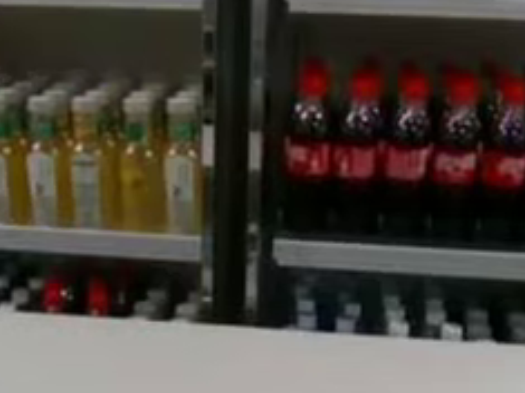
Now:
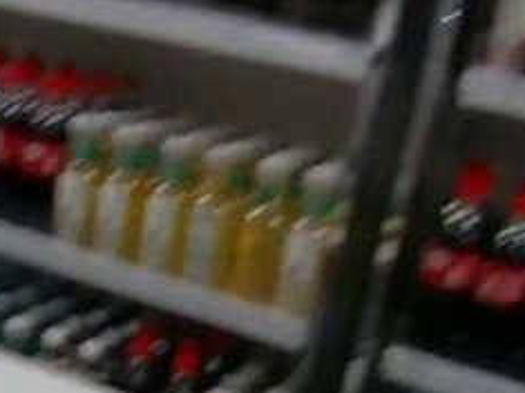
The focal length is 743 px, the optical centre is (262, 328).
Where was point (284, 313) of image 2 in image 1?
[177, 234]
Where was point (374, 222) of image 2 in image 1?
[238, 133]
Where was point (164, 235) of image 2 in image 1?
[49, 189]
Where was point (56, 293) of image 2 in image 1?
out of view
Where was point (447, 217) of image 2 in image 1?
[301, 115]
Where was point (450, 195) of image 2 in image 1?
[296, 95]
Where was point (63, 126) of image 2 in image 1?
out of view
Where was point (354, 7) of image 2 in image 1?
out of view
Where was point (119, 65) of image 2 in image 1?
out of view
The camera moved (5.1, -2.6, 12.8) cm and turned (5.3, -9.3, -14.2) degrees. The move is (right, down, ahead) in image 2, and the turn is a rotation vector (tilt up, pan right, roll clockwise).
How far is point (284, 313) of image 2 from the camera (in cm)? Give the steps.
Same point in image 1: (177, 234)
Lens distortion: small
With the camera's turn undone = (177, 234) rotated by (-5.3, 9.3, 14.2) degrees = (314, 300)
Shift in x = 314 - 284 = 30 px
Pixels from centre = 314 - 262 = 52 px
Depth = (focal length * move right - pixels from centre * move ahead) / shift = (743 * 5.1 - 52 * 12.8) / 30 = (3789.3 - 665.6) / 30 = 3123.7 / 30 = 104.1 cm
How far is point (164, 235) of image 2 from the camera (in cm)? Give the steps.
Same point in image 1: (49, 189)
Lens distortion: small
With the camera's turn undone = (49, 189) rotated by (-5.3, 9.3, 14.2) degrees = (206, 230)
Shift in x = 206 - 164 = 42 px
Pixels from centre = 206 - 262 = -56 px
Depth = (focal length * move right - pixels from centre * move ahead) / shift = (743 * 5.1 - (-56) * 12.8) / 42 = (3789.3 - (-716.8)) / 42 = 4506.1 / 42 = 107.3 cm
